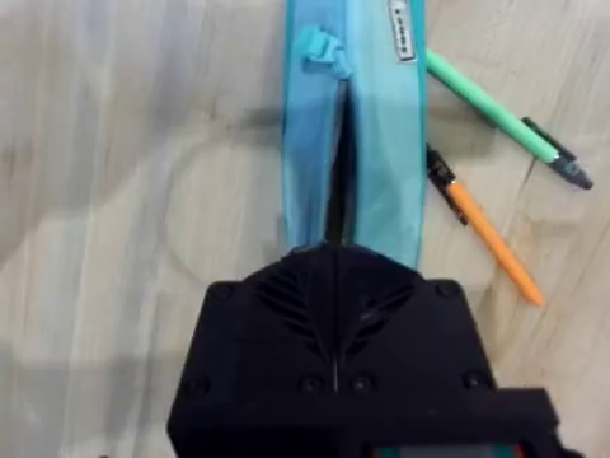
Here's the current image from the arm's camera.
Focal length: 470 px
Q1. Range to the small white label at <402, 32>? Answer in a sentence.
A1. The camera sees the small white label at <402, 32> at a depth of 238 millimetres.

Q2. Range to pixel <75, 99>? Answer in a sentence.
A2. The camera sees pixel <75, 99> at a depth of 305 millimetres.

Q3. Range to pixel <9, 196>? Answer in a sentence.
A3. The camera sees pixel <9, 196> at a depth of 328 millimetres.

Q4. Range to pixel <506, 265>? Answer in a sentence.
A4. The camera sees pixel <506, 265> at a depth of 313 millimetres.

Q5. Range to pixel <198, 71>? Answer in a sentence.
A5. The camera sees pixel <198, 71> at a depth of 295 millimetres.

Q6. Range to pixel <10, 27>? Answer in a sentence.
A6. The camera sees pixel <10, 27> at a depth of 295 millimetres.

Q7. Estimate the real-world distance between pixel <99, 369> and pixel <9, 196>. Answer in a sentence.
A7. The straight-line distance between pixel <99, 369> and pixel <9, 196> is 142 millimetres.

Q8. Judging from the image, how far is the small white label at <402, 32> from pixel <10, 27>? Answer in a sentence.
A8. The vector from the small white label at <402, 32> to pixel <10, 27> has a length of 240 millimetres.

